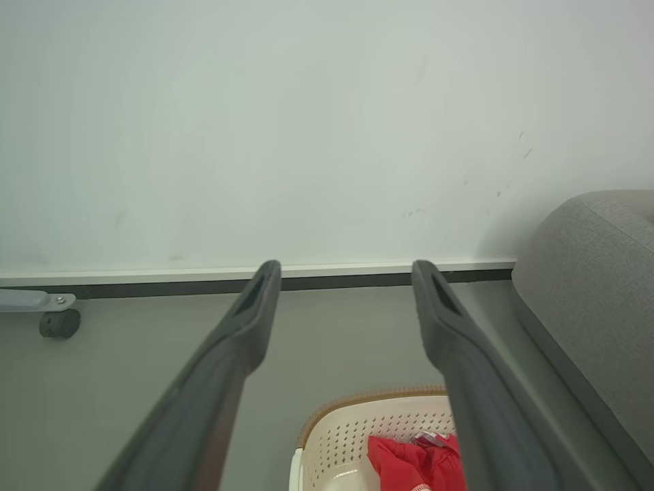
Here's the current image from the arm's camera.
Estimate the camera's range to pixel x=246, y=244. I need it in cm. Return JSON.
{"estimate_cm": 66.8}
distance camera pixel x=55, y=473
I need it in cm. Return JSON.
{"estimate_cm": 42.9}
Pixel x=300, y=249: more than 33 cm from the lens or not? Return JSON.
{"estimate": true}
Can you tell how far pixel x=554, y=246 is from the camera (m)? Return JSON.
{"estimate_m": 0.560}
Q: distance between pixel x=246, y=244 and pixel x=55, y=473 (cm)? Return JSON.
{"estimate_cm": 45.0}
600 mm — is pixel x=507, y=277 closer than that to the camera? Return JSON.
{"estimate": false}
